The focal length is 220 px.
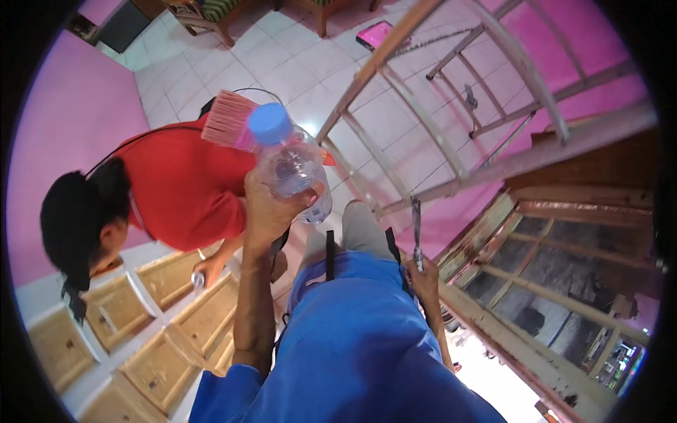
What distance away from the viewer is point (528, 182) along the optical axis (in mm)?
772

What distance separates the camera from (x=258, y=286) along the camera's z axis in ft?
0.876

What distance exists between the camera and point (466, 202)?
105.3cm

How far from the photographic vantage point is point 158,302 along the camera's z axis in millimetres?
503

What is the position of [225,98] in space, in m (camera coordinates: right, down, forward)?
(-0.120, -0.123, 0.180)

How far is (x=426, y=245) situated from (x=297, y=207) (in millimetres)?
911

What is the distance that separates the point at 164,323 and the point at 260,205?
2.133 feet

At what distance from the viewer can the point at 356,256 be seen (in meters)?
0.527

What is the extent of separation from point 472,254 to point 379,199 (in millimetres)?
615

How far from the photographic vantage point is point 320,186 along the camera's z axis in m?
0.232

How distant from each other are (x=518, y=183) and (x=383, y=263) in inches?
32.94

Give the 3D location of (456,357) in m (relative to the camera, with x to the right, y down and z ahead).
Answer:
(0.806, 0.976, 1.109)

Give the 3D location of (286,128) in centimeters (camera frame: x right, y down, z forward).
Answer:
(-4.0, -6.7, 15.1)

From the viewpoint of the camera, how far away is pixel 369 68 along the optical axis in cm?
47.3

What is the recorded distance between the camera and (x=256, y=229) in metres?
0.238

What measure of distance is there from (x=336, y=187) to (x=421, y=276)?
91.0 centimetres

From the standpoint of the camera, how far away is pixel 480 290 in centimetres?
102.7

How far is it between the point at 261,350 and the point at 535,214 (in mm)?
1407
